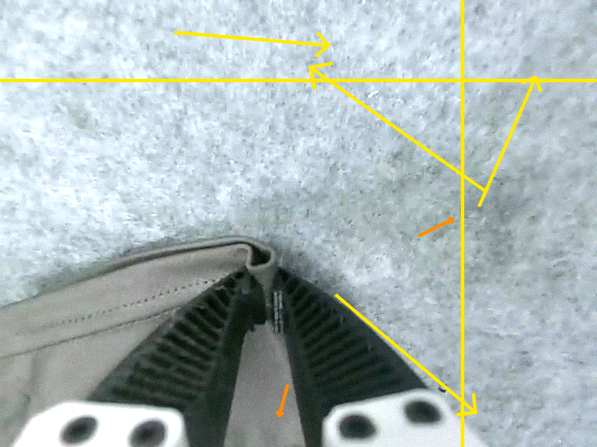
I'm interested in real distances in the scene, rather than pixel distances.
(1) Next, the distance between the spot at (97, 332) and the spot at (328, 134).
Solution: approximately 0.101 metres
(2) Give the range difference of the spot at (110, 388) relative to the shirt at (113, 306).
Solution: approximately -0.056 metres
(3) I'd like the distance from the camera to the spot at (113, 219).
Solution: approximately 0.139 metres
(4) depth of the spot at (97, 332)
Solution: approximately 0.144 metres
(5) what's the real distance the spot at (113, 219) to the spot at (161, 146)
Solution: approximately 0.031 metres
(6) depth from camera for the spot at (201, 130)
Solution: approximately 0.125 metres
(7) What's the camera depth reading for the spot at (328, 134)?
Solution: approximately 0.123 metres
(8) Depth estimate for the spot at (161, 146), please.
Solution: approximately 0.128 metres
